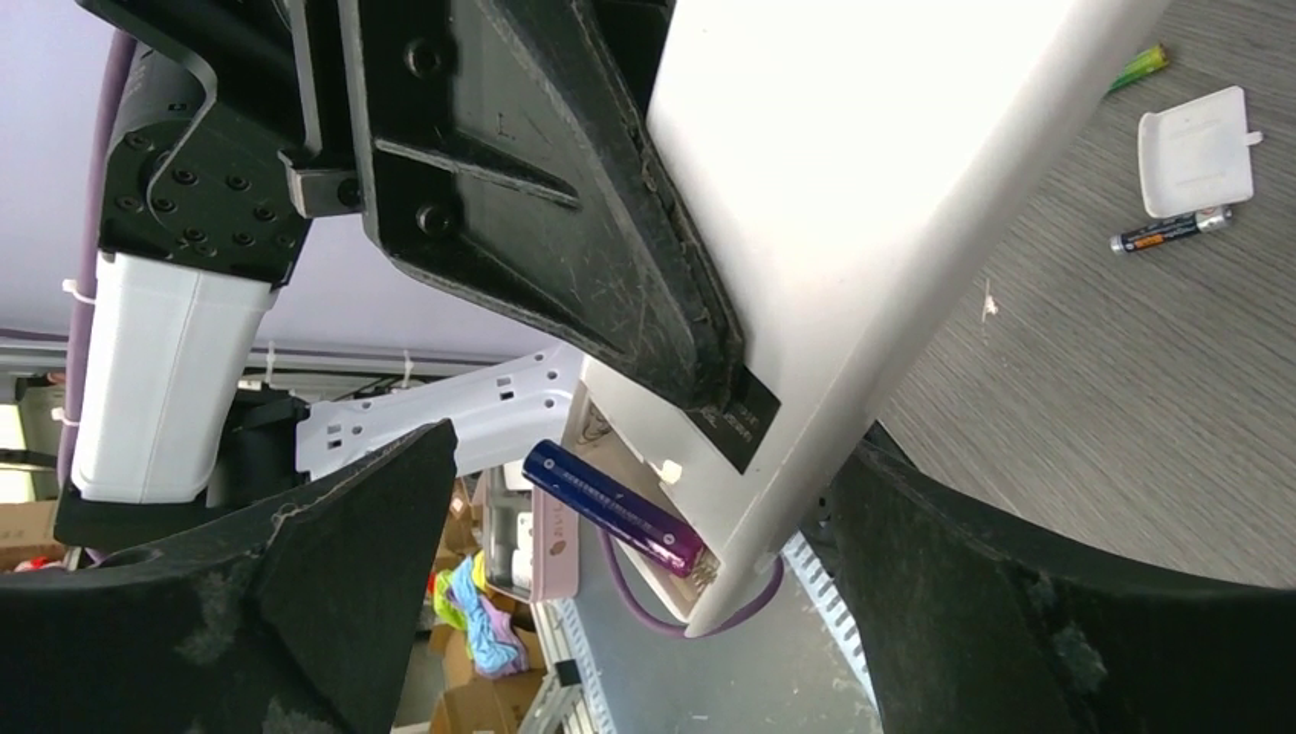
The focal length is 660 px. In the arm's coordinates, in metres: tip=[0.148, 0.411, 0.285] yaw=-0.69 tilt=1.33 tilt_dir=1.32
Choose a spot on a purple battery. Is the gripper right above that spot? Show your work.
Purple battery: at (587, 490)
Going straight down, the gripper lands at: (638, 443)
Gap right in the picture ≈ 0.003 m
Gap up in the picture ≈ -0.010 m
Picture right, in the arm's axes = (cos(yaw), sin(yaw)) = (cos(-0.69), sin(-0.69)) = (0.771, -0.637)
Picture up, in the arm's axes = (-sin(yaw), cos(yaw)) = (0.637, 0.771)
Move = gap right × picture right + gap up × picture up = 0.003 × (0.771, -0.637) + (-0.010) × (0.637, 0.771) = (-0.004, -0.010) m
Target = tip + move = (0.148, 0.411) + (-0.004, -0.010) = (0.144, 0.401) m
Length of the move = √((-0.004)² + (-0.010)²) = 0.011 m
Lined up (within 0.02 m)? 0.011 < 0.02, so yes
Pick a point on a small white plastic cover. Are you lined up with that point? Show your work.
Small white plastic cover: at (1194, 136)
Going straight down, the gripper lands at: (638, 443)
Gap right in the picture ≈ 0.027 m
Gap up in the picture ≈ 0.143 m
Picture right, in the arm's axes = (cos(yaw), sin(yaw)) = (cos(-0.69), sin(-0.69)) = (0.771, -0.637)
Picture up, in the arm's axes = (-sin(yaw), cos(yaw)) = (0.637, 0.771)
Move = gap right × picture right + gap up × picture up = 0.027 × (0.771, -0.637) + 0.143 × (0.637, 0.771) = (0.112, 0.093) m
Target = tip + move = (0.148, 0.411) + (0.112, 0.093) = (0.260, 0.504) m
Length of the move = √(0.112² + 0.093²) = 0.146 m
Lined up (within 0.02 m)? 0.146 ≥ 0.02, so no
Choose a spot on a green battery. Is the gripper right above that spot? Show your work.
Green battery: at (1159, 61)
Going straight down, the gripper lands at: (638, 443)
Gap right in the picture ≈ 0.021 m
Gap up in the picture ≈ 0.180 m
Picture right, in the arm's axes = (cos(yaw), sin(yaw)) = (cos(-0.69), sin(-0.69)) = (0.771, -0.637)
Picture up, in the arm's axes = (-sin(yaw), cos(yaw)) = (0.637, 0.771)
Move = gap right × picture right + gap up × picture up = 0.021 × (0.771, -0.637) + 0.180 × (0.637, 0.771) = (0.131, 0.125) m
Target = tip + move = (0.148, 0.411) + (0.131, 0.125) = (0.279, 0.536) m
Length of the move = √(0.131² + 0.125²) = 0.181 m
Lined up (within 0.02 m)? 0.181 ≥ 0.02, so no
